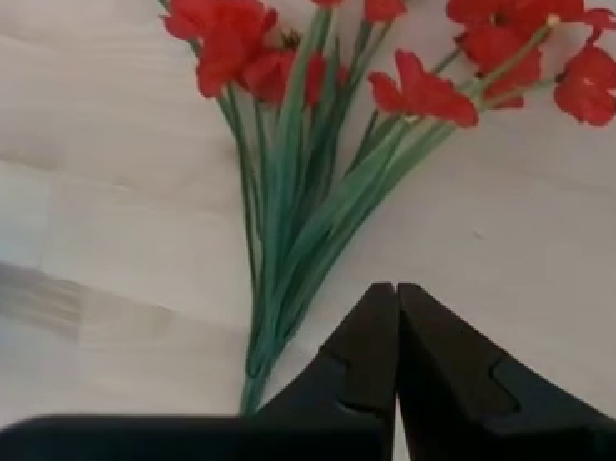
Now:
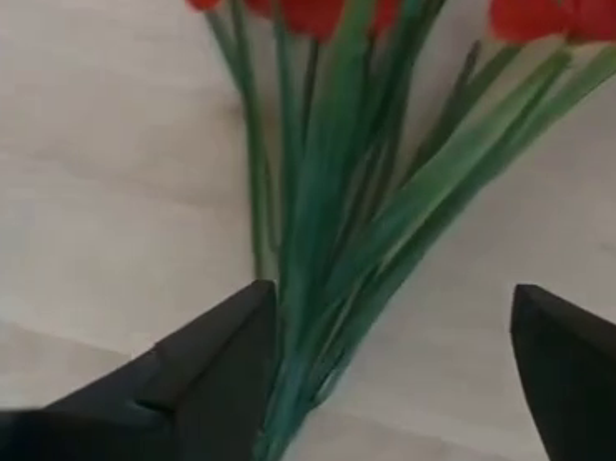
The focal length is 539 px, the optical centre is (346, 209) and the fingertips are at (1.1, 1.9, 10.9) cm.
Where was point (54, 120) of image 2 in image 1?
[125, 160]
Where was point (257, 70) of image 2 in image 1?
[245, 128]
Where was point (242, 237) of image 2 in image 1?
[240, 232]
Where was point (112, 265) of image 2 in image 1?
[162, 251]
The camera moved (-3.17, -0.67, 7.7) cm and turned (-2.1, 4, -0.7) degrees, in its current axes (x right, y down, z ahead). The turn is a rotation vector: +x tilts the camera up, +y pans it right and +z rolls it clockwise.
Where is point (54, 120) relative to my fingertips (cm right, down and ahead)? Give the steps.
Match in image 1: (125, 160)
Lens distortion: small
Corrected for the turn = (125, 160) rotated by (2.1, -4, 0.7) degrees = (79, 135)
Shift in x = 79 − 54 = 25 px
Pixels from centre = 79 − 346 = -267 px
Depth = (focal length × move right − pixels from centre × move ahead) / shift = (539 × (-3.17) − (-267) × 7.7) / 25 = (-1708.63 − (-2055.9)) / 25 = 347.27 / 25 = 13.9 cm
Right of the camera = (x − centre x) × depth / focal length = (54 − 346) × 13.9 / 539 = -7.5 cm
Down from the camera = (y − centre y) × depth / focal length = (120 − 209) × 13.9 / 539 = -2.3 cm
Offset = (right, down, depth) − fingertips = (-7.5, -2.3, 13.9) − (1.1, 1.9, 10.9) = (-8.6, -4.2, 3.0) cm
Would closing now pinch that exact spot? no
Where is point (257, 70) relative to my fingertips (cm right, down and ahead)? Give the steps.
Match in image 1: (245, 128)
Lens distortion: small
Corrected for the turn = (245, 128) rotated by (2.1, -4, 0.7) degrees = (206, 105)
Shift in x = 206 − 257 = -51 px
Pixels from centre = 206 − 346 = -140 px
Depth = (focal length × move right − pixels from centre × move ahead) / shift = (539 × (-3.17) − (-140) × 7.7) / (-51) = (-1708.63 − (-1078)) / (-51) = -630.63 / (-51) = 12.4 cm
Right of the camera = (x − centre x) × depth / focal length = (257 − 346) × 12.4 / 539 = -2.0 cm
Down from the camera = (y − centre y) × depth / focal length = (70 − 209) × 12.4 / 539 = -3.2 cm
Offset = (right, down, depth) − fingertips = (-2.0, -3.2, 12.4) − (1.1, 1.9, 10.9) = (-3.1, -5.1, 1.5) cm
Would closing now pinch that exact spot? no
